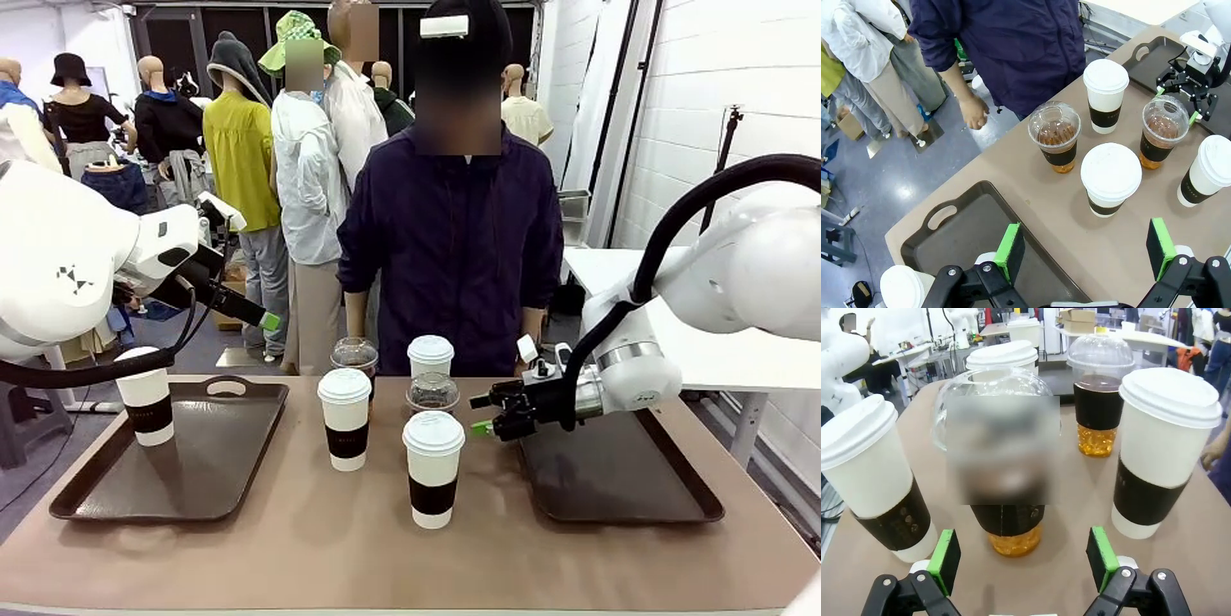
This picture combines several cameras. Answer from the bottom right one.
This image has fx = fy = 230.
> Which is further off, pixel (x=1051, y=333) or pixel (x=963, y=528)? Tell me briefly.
Pixel (x=1051, y=333) is the farther one.
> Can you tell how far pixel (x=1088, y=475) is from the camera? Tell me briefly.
Around 318 millimeters.
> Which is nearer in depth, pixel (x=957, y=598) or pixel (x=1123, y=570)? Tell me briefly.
It's pixel (x=1123, y=570).
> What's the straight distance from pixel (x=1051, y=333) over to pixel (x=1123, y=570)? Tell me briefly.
It comes to 4542 millimeters.
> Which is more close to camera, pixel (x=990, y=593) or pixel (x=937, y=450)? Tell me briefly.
Pixel (x=990, y=593), I think.
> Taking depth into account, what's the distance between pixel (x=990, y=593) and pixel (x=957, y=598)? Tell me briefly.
Close to 34 millimeters.
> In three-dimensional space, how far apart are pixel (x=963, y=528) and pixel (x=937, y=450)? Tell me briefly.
188 millimeters or so.
